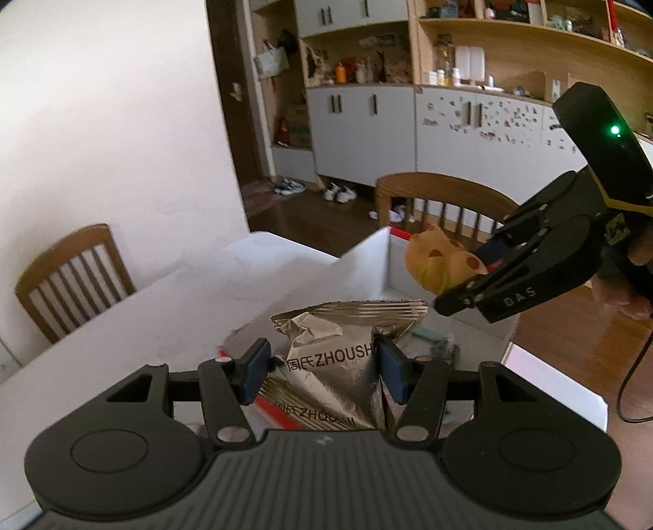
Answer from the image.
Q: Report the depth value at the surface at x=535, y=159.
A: around 1.35 m
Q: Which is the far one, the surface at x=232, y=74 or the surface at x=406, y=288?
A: the surface at x=232, y=74
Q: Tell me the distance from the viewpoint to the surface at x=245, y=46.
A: around 2.28 m
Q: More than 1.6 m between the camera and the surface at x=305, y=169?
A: yes
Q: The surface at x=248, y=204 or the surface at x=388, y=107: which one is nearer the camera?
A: the surface at x=388, y=107
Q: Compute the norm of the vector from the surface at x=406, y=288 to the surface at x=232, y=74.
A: around 2.94 m
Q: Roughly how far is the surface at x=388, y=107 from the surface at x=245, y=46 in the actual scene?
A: around 1.60 m
